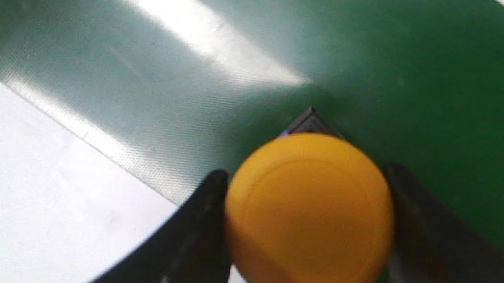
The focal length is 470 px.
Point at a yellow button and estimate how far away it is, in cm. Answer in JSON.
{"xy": [309, 216], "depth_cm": 9.4}
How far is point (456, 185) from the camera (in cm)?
20.0
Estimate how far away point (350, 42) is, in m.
0.203
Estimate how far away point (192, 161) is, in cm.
19.9
